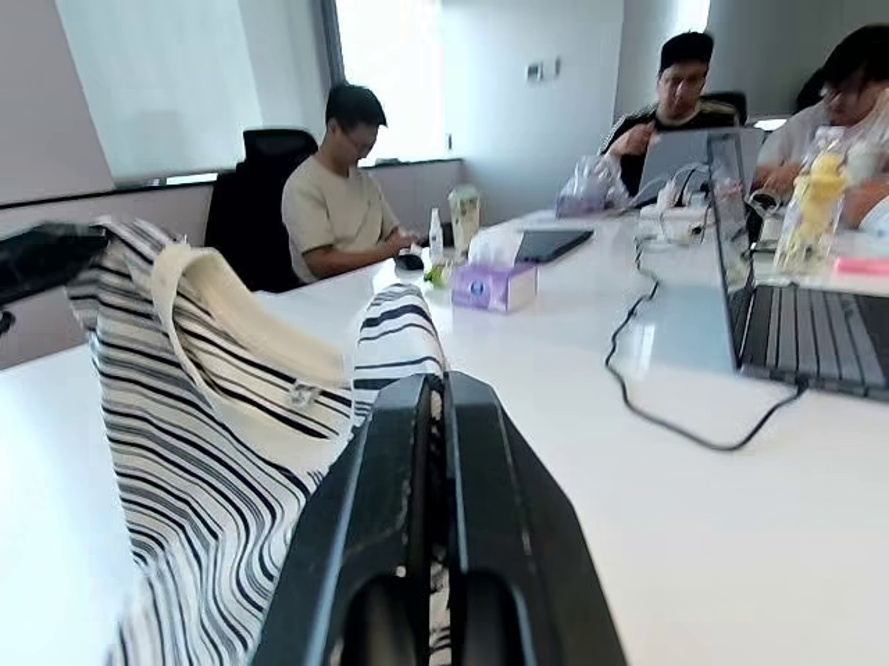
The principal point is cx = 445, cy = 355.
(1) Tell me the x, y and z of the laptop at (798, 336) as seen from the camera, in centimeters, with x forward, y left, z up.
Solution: 47.3, -40.0, 2.4
